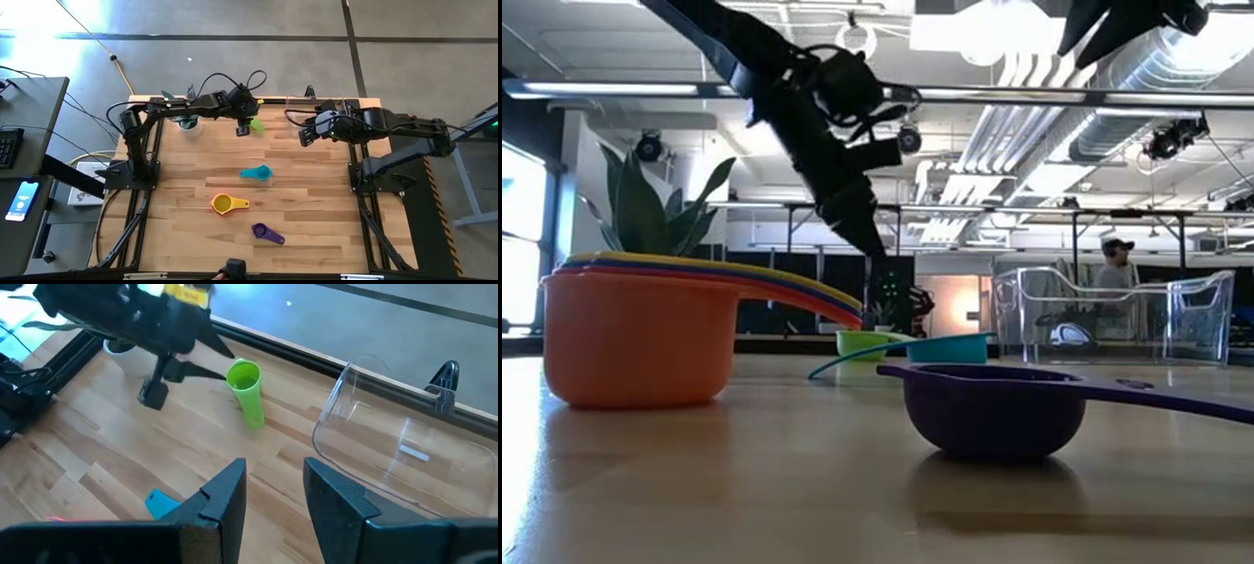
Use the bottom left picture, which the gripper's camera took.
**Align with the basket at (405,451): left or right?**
Right.

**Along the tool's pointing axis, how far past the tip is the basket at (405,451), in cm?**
Around 25.3 cm.

